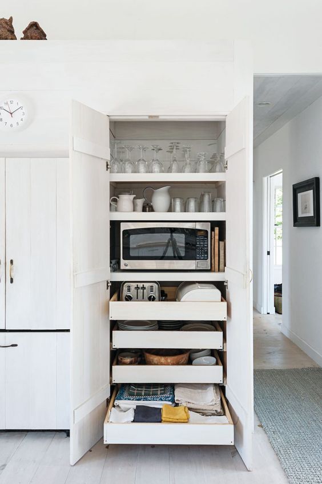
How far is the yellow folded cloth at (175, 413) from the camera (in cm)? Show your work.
Edges: (161, 413), (189, 414)
True span ≈ 15.1 cm
Apparent span = √((189 − 161)² + (414 − 413)²) = 28 px
Focal length ≈ 390 px
Distance = focal length × true span ÷ apparent span = 390 × 15.1 ÷ 28 = 210.3 cm
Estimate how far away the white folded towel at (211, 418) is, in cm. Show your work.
Edges: (189, 417), (228, 421)
True span ≈ 21.6 cm
Apparent span = √((228 − 189)² + (421 − 417)²) = 39 px
Distance = focal length × true span ÷ apparent span = 390 × 21.6 ÷ 39 = 216.0 cm
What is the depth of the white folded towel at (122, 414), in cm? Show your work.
Edges: (109, 414), (134, 414)
True span ≈ 13.3 cm
Apparent span = 134 − 109 = 25 px
Distance = focal length × true span ÷ apparent span = 390 × 13.3 ÷ 25 = 207.5 cm
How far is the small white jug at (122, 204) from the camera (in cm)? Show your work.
Edges: (109, 202), (133, 202)
True span ≈ 14.8 cm
Apparent span = 133 − 109 = 24 px
Distance = focal length × true span ÷ apparent span = 390 × 14.8 ÷ 24 = 240.5 cm
